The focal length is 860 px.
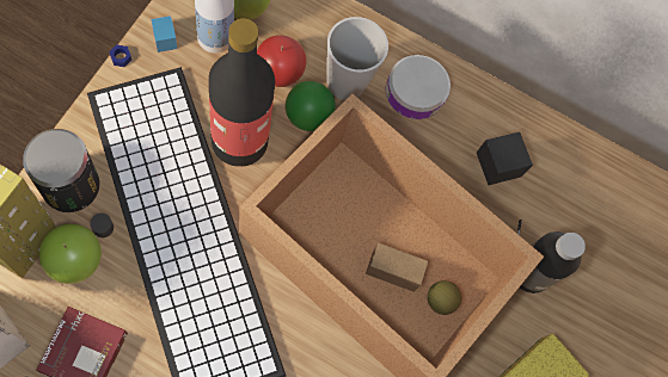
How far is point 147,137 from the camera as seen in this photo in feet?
3.654

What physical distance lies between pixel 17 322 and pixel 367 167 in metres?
0.483

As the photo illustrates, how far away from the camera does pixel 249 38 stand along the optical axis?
86.0cm

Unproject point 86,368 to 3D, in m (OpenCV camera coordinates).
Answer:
(-0.290, 0.211, 1.007)

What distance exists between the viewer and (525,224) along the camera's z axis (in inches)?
45.46

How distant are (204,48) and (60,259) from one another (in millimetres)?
357

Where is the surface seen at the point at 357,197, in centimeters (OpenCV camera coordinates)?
(3.1, 1.2, 113.6)

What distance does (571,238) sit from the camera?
39.47 inches

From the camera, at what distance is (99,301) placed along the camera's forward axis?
1058mm

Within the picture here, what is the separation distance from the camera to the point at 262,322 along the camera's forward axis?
105.9cm

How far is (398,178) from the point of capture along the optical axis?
1.113 metres

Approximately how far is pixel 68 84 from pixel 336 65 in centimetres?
119.9

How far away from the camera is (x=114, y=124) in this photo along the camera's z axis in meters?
1.114
